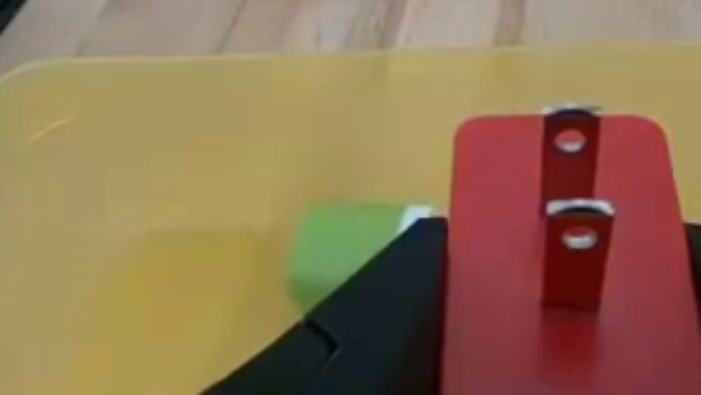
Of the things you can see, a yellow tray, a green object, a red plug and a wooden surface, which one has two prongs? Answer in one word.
Plug
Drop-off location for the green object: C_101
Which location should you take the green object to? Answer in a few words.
Location C_101
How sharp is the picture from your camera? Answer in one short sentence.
The picture is soft, and the green object looks blurry.
The point at x=191, y=41 nearer to the lens than the red charger block near x=568, y=284?
no
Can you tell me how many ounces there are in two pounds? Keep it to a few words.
32 ounces
What's the z-distance of the point at x=522, y=246 from the camera, in meters?
I'd say 0.093 m.
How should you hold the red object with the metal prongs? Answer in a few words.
By its sides, avoiding the prongs
